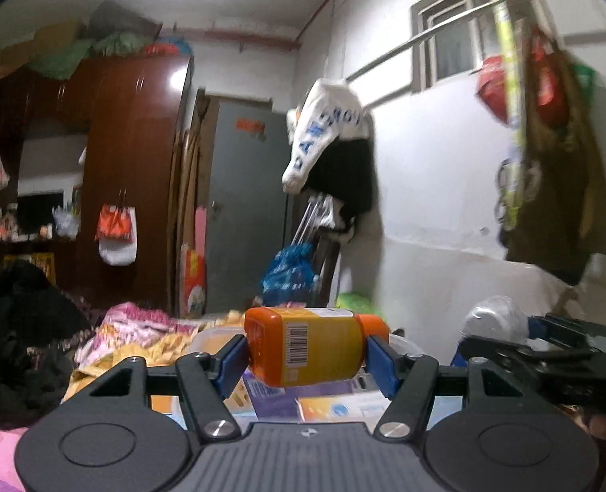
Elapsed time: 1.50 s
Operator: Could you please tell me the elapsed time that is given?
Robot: 1.50 s
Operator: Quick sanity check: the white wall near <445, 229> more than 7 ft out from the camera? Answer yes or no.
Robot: No.
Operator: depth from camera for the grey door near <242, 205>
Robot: About 8.7 ft.
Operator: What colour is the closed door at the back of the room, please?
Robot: Grey
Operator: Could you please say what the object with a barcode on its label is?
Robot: It is an orange bottle with a yellow label.
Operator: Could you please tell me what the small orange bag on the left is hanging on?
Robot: The small orange bag is hanging on the front of the wardrobe.
